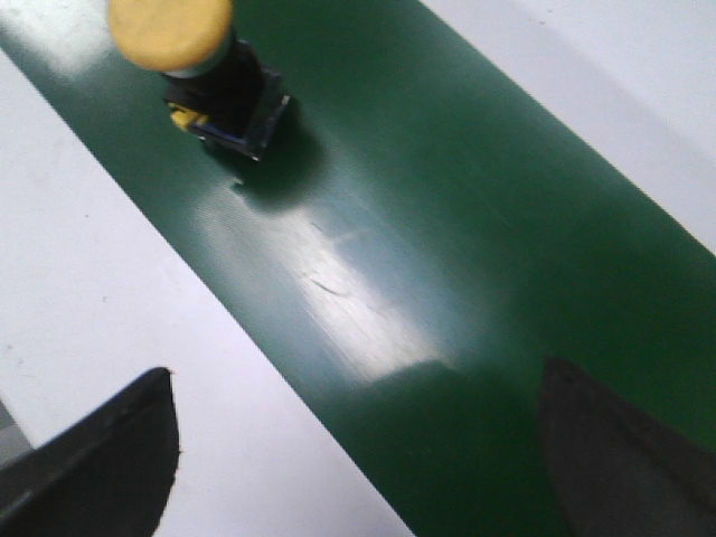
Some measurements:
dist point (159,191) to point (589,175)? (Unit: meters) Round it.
0.17

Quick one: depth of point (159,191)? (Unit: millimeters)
232

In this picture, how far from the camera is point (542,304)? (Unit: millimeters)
204

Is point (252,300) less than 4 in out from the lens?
no

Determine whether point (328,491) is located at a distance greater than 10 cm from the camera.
yes

